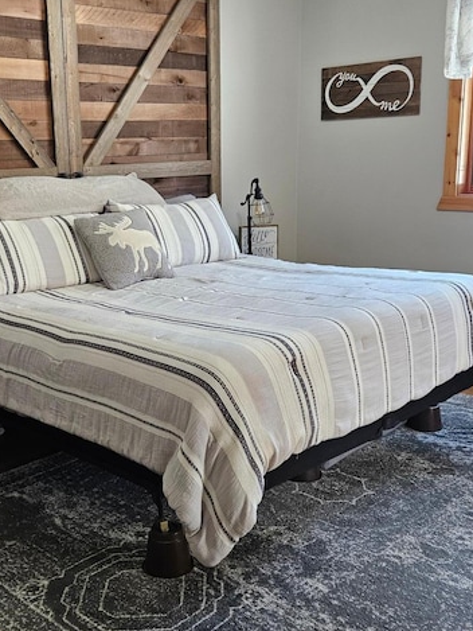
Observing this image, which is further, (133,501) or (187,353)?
(133,501)

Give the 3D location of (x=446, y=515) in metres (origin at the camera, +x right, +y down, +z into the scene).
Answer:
(0.75, 0.72, 2.76)

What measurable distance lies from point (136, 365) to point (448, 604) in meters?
1.15

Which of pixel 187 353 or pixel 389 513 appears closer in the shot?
pixel 187 353

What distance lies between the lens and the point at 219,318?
2718 millimetres

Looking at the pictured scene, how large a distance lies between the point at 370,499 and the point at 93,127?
2515mm

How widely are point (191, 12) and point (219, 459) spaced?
10.8 ft

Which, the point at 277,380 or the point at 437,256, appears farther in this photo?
the point at 437,256

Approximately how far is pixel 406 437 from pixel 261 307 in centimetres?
110

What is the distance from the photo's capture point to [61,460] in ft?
10.6

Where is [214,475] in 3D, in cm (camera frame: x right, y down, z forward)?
(-7, 46, 213)

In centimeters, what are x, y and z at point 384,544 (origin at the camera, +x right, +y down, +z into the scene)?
(49, 77, 255)

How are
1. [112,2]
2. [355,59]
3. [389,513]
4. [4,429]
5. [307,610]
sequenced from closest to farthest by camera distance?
[307,610] < [389,513] < [4,429] < [112,2] < [355,59]

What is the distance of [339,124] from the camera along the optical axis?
512 cm

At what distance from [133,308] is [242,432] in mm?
923

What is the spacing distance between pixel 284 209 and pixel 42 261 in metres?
2.45

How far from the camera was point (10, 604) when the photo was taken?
7.12ft

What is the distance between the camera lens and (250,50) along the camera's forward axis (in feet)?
16.2

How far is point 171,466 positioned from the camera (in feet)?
7.00

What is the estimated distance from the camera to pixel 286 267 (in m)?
3.80

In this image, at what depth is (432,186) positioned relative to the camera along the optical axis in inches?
186

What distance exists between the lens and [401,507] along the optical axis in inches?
111

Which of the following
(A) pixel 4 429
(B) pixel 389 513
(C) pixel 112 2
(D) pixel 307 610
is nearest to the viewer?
(D) pixel 307 610
